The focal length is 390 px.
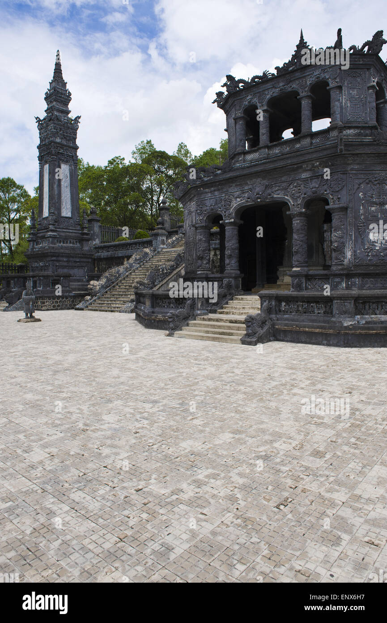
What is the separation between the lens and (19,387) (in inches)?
242

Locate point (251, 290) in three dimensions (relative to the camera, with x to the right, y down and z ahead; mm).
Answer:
(2541, -936, 16953)

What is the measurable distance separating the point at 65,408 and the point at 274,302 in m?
7.07

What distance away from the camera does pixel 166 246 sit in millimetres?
26125

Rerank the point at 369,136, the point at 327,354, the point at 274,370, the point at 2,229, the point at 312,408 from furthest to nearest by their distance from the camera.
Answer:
the point at 2,229
the point at 369,136
the point at 327,354
the point at 274,370
the point at 312,408

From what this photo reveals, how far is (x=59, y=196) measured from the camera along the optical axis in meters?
26.4

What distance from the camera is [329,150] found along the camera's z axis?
36.1 feet

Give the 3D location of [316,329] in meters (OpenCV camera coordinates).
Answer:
(3.13, 0.46, 9.83)

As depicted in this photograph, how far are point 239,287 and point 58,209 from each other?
1739 cm

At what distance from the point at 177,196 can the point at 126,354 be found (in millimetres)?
9247

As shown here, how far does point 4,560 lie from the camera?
7.67 ft

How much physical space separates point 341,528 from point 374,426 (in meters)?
2.03

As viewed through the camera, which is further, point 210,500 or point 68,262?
point 68,262

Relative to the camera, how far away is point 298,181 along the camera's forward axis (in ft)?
39.2

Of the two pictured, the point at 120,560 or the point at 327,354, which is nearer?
the point at 120,560

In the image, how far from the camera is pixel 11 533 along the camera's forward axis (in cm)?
261

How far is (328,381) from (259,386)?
113 cm

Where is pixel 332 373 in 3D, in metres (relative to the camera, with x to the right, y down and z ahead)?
(2.40, 1.07, 6.67)

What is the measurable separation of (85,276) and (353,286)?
67.2ft

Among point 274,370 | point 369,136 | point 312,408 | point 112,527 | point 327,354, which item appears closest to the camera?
point 112,527

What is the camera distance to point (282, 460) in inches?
141

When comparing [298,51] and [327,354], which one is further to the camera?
[298,51]

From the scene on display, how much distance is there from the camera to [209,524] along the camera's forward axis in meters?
2.65
